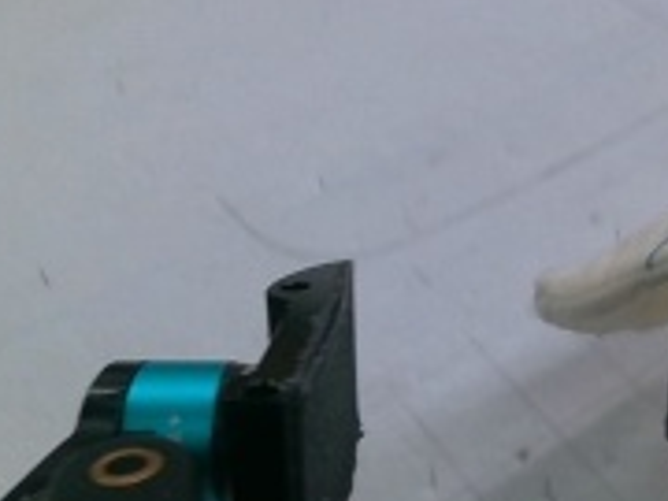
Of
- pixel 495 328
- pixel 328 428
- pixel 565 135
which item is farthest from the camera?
pixel 565 135

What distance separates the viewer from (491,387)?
0.509 feet

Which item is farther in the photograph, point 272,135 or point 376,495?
point 272,135

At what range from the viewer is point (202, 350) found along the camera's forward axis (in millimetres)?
168

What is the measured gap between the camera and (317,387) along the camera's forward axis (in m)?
0.080

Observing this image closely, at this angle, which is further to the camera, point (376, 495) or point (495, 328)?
point (495, 328)

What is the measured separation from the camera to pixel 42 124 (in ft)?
0.742

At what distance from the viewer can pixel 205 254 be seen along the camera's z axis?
18.7cm

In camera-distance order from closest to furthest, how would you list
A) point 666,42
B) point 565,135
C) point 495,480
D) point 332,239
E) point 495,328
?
point 495,480, point 495,328, point 332,239, point 565,135, point 666,42

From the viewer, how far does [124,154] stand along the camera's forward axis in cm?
21.5

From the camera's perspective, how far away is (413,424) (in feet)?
0.495

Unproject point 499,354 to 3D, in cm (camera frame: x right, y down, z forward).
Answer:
(3.4, 2.1, 16.1)

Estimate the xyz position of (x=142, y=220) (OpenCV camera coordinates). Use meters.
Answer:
(-0.044, -0.007, 0.197)

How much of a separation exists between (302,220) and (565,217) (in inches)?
2.45

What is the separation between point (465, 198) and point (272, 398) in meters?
0.129

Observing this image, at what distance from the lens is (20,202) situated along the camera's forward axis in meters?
0.205

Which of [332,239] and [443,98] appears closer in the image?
[332,239]

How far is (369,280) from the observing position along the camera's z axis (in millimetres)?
178

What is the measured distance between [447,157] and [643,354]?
74mm

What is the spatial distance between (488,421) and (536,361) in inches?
0.69

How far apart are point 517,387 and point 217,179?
0.305 feet

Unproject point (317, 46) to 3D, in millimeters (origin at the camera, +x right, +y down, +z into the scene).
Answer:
(-4, -60, 245)
